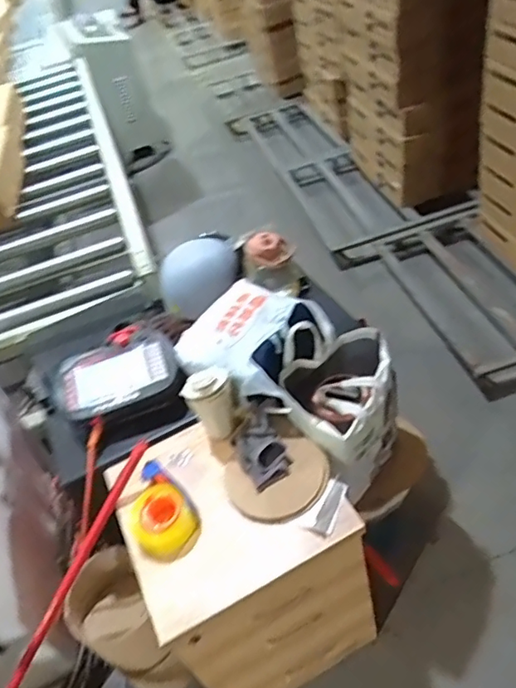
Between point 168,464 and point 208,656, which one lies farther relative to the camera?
point 168,464

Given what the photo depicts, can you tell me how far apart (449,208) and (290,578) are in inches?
84.73

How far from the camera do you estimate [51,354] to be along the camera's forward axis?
4.859 ft

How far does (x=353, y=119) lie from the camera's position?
2703 millimetres

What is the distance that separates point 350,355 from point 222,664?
0.698 m

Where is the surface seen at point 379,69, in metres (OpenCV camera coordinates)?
(0.477, -1.078, 2.166)

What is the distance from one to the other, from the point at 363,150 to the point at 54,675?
2422mm

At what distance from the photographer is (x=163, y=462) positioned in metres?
1.160

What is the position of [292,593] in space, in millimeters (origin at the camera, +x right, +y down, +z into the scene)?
(63, 456, 1008)

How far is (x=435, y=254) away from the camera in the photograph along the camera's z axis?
229.6 centimetres

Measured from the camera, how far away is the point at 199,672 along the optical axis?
1045mm

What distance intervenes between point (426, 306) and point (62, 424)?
142.4 centimetres

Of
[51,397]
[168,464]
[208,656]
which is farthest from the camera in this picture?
[51,397]

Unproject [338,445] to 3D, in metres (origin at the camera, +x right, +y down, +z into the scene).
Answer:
(0.156, 0.198, 1.077)

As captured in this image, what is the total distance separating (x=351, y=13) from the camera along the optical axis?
2207 millimetres

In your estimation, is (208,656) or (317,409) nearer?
(208,656)

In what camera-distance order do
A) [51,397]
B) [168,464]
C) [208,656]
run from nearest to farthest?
[208,656] → [168,464] → [51,397]

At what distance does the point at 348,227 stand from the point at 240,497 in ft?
6.286

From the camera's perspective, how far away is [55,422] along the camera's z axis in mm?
1291

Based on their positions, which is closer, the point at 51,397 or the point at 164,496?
the point at 164,496

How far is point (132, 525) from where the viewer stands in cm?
105.3

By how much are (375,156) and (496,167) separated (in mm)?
659

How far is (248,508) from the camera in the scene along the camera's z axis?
105.6 cm
